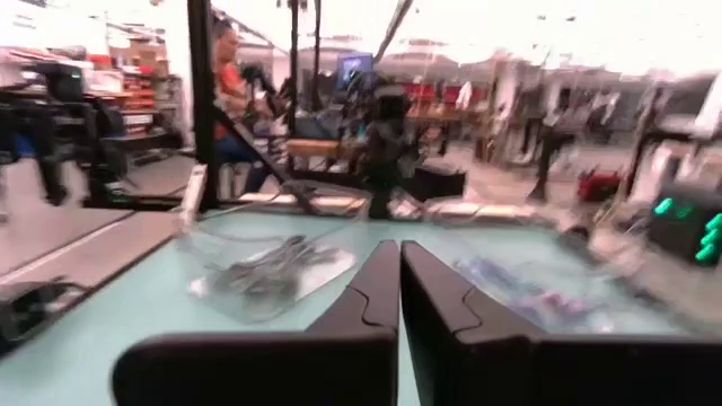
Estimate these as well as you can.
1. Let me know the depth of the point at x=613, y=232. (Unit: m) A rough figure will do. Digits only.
3.22
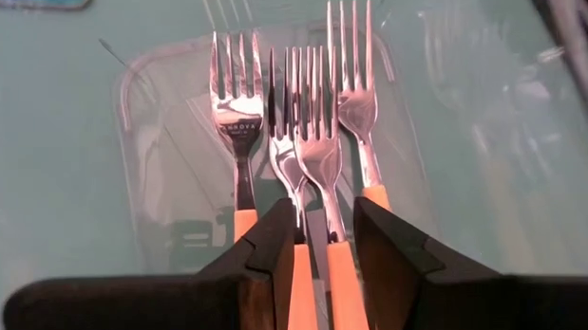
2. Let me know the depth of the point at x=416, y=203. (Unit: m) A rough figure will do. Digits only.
0.16
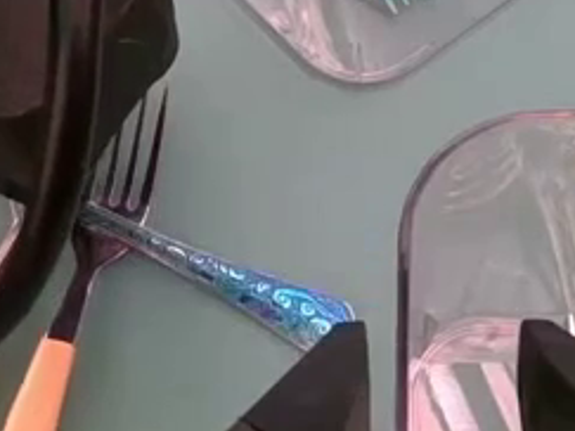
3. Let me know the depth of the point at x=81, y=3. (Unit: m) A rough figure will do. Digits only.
0.13
